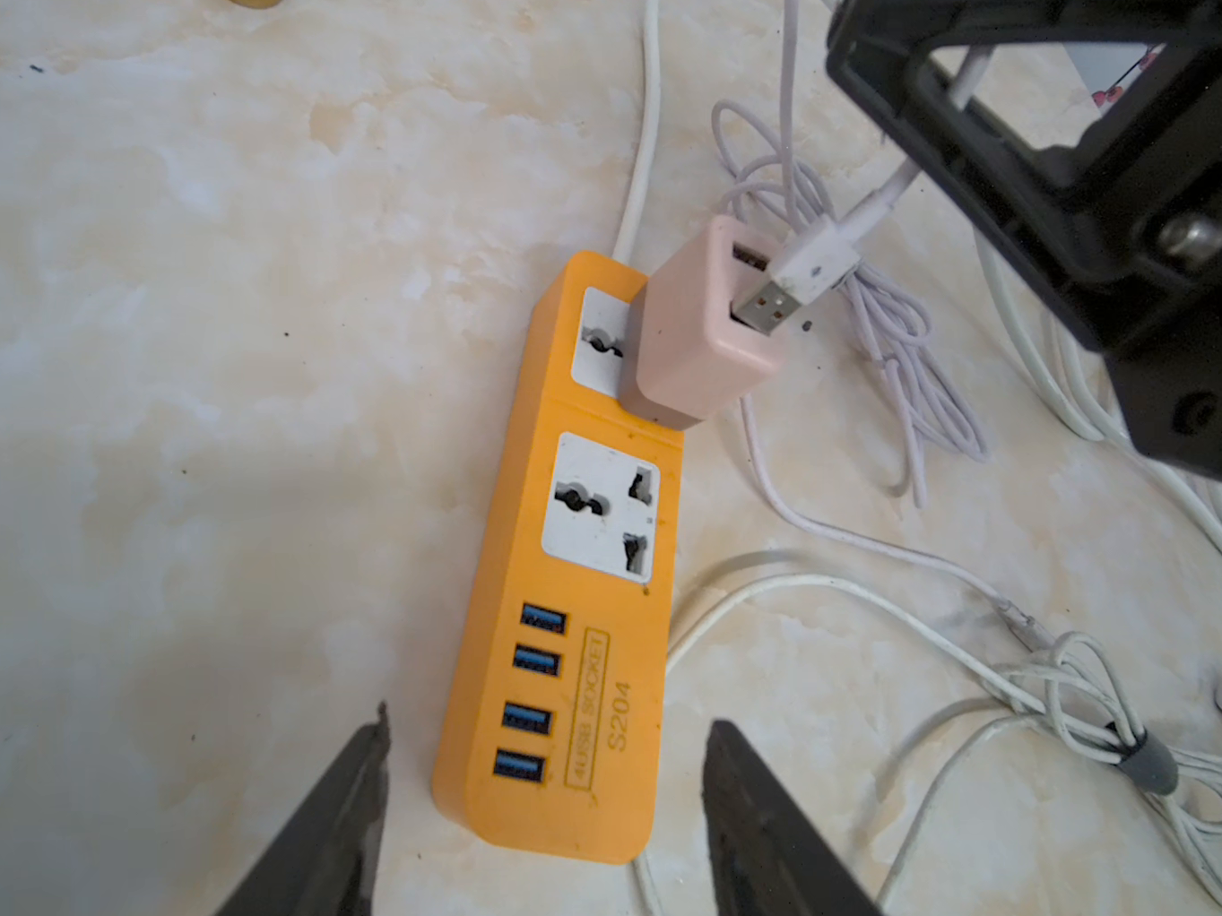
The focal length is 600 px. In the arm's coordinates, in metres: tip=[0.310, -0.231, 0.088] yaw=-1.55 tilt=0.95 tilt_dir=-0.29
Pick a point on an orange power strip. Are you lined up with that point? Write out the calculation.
Orange power strip: pixel (550, 742)
Going straight down, the gripper lands at: (470, 743)
Error right in the image ≈ 0.019 m
Error up in the image ≈ 0.000 m
Image right, in the arm's axes = (cos(yaw), sin(yaw)) = (cos(-1.55), sin(-1.55)) = (0.021, -1.000)
Image up, in the arm's axes = (-sin(yaw), cos(yaw)) = (1.000, 0.021)
Move = error right · image right + error up · image up = 0.019 · (0.021, -1.000) + 0.000 · (1.000, 0.021) = (0.000, -0.019) m
Target = tip + move = (0.310, -0.231) + (0.000, -0.019) = (0.310, -0.250) m
Length of the move = √(0.000² + (-0.019)²) = 0.019 m
Lined up (within 0.02 m)? 0.019 < 0.02, so yes
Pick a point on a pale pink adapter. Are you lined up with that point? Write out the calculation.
Pale pink adapter: pixel (698, 358)
Going straight down, the gripper lands at: (470, 743)
Error right in the image ≈ 0.044 m
Error up in the image ≈ 0.081 m
Image right, in the arm's axes = (cos(yaw), sin(yaw)) = (cos(-1.55), sin(-1.55)) = (0.021, -1.000)
Image up, in the arm's axes = (-sin(yaw), cos(yaw)) = (1.000, 0.021)
Move = error right · image right + error up · image up = 0.044 · (0.021, -1.000) + 0.081 · (1.000, 0.021) = (0.082, -0.042) m
Target = tip + move = (0.310, -0.231) + (0.082, -0.042) = (0.392, -0.273) m
Length of the move = √(0.082² + (-0.042)²) = 0.092 m
Lined up (within 0.02 m)? 0.092 ≥ 0.02, so no
